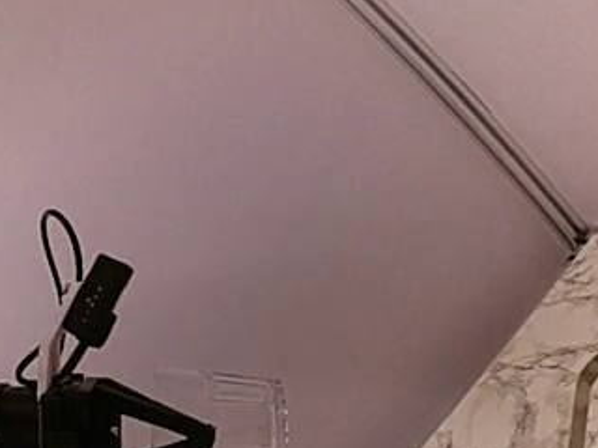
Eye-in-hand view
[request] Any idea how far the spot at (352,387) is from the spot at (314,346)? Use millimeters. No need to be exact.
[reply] 68mm.
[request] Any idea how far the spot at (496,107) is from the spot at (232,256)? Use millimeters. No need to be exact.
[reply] 367mm.
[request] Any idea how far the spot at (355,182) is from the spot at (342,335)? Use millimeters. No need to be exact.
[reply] 182mm.
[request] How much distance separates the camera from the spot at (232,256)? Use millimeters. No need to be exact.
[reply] 731mm.
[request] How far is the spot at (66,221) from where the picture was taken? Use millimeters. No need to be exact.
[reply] 697mm.
